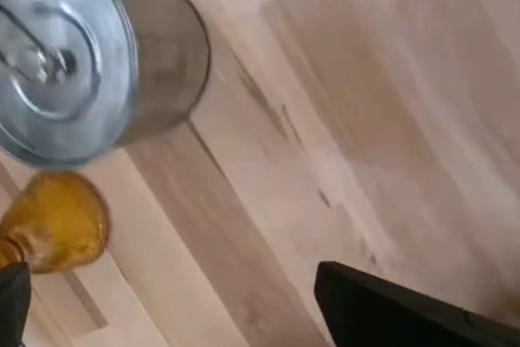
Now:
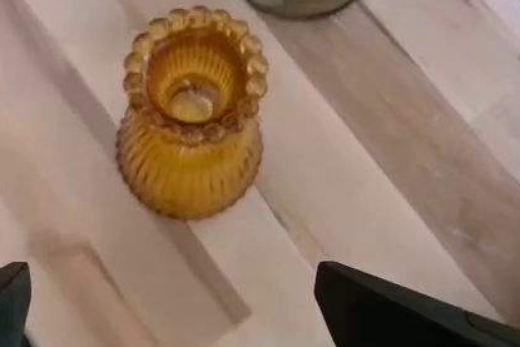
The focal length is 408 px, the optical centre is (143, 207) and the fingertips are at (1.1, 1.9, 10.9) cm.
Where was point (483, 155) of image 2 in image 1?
[271, 263]
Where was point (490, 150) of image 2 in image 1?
[277, 261]
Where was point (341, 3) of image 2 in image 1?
[170, 123]
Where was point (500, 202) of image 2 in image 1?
[278, 298]
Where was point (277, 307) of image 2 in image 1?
[122, 324]
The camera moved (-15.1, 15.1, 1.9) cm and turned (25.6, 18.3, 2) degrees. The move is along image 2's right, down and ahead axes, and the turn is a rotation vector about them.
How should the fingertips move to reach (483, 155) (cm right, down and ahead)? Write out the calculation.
Same point in image 1: (271, 263)
Lens distortion: small
With the camera's turn undone = (271, 263) rotated by (-25.6, -18.3, -2) degrees = (150, 465)
Disparity in x = 150 - 483 = -333 px
Pixels from centre = 150 - 143 = 7 px
Depth = (focal length * move right - pixels from centre * move ahead) / disparity = (408 * (-15.1) - 7 * 1.9) / (-333) = (-6160.8 - 13.3) / (-333) = -6174.1 / (-333) = 18.5 cm
Right of the camera ~ 15.6 cm
Down from the camera ~ -2.4 cm
From the fingertips = (right, down, depth) - fingertips = (15.6, -2.4, 18.5) - (1.1, 1.9, 10.9) = (14.5, -4.3, 7.6) cm
Between the fingers? no
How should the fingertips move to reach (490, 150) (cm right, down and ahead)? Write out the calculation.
Same point in image 1: (277, 261)
Lens distortion: small
With the camera's turn undone = (277, 261) rotated by (-25.6, -18.3, -2) degrees = (156, 462)
Disparity in x = 156 - 490 = -334 px
Pixels from centre = 156 - 143 = 13 px
Depth = (focal length * move right - pixels from centre * move ahead) / disparity = (408 * (-15.1) - 13 * 1.9) / (-334) = (-6160.8 - 24.7) / (-334) = -6185.5 / (-334) = 18.5 cm
Right of the camera ~ 16.0 cm
Down from the camera ~ -2.6 cm
From the fingertips = (right, down, depth) - fingertips = (16.0, -2.6, 18.5) - (1.1, 1.9, 10.9) = (14.9, -4.5, 7.6) cm
Between the fingers? no
